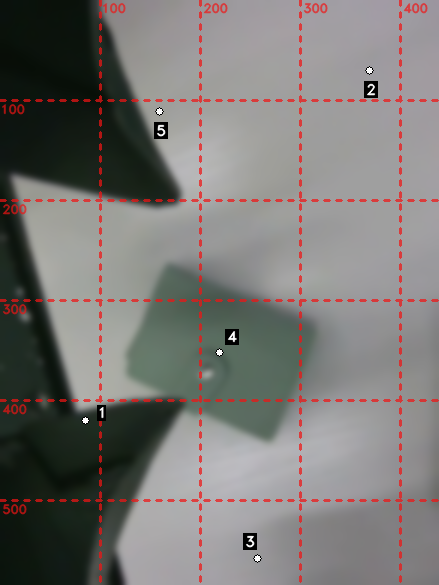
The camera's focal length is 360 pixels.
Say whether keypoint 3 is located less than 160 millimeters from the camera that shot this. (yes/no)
No

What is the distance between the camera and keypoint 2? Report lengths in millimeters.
227 millimeters

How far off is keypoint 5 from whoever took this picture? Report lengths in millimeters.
254 millimeters

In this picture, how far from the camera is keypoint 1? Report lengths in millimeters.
117 millimeters

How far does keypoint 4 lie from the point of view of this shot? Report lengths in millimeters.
222 millimeters

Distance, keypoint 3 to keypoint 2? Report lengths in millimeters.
322 millimeters

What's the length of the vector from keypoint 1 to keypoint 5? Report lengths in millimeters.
221 millimeters

